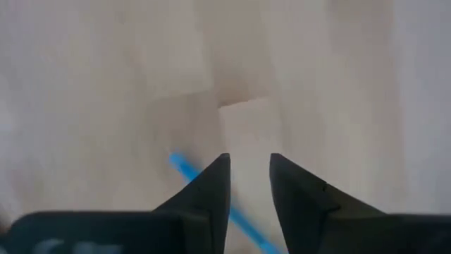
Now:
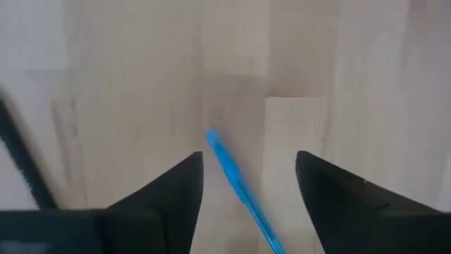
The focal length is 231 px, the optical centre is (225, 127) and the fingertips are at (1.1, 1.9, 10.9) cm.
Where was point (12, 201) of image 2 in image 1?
out of view
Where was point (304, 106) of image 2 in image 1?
[256, 108]
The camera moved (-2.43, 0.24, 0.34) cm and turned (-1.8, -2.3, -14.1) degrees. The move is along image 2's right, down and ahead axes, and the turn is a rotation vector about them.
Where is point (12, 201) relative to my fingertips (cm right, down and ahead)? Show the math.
In image 1: out of view, so can't triangulate
Depth by eye ≈ 18.2 cm
Right of the camera ≈ -17.0 cm
Down from the camera ≈ 5.9 cm
Offset = (right, down, depth) - fingertips = (-17.0, 5.9, 18.2) - (1.1, 1.9, 10.9) = (-18.1, 4.0, 7.3) cm
Between the fingers? no
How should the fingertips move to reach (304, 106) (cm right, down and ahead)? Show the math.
In image 1: (256, 108)
Lens distortion: small
Corrected for the turn = (256, 108) rotated by (1.8, 2.3, 14.1) degrees = (270, 110)
Disparity in x = 270 - 304 = -34 px
Pixels from centre = 270 - 225 = 45 px
Depth = (focal length · move right - pixels from centre · move ahead) / disparity = (231 · (-2.43) - 45 · 0.34) / (-34) = (-561.33 - 15.3) / (-34) = -576.63 / (-34) = 17.0 cm
Right of the camera = (x - centre x) · depth / focal length = (304 - 225) · 17.0 / 231 = 5.8 cm
Down from the camera = (y - centre y) · depth / focal length = (106 - 127) · 17.0 / 231 = -1.5 cm
Offset = (right, down, depth) - fingertips = (5.8, -1.5, 17.0) - (1.1, 1.9, 10.9) = (4.7, -3.4, 6.1) cm
Between the fingers? no
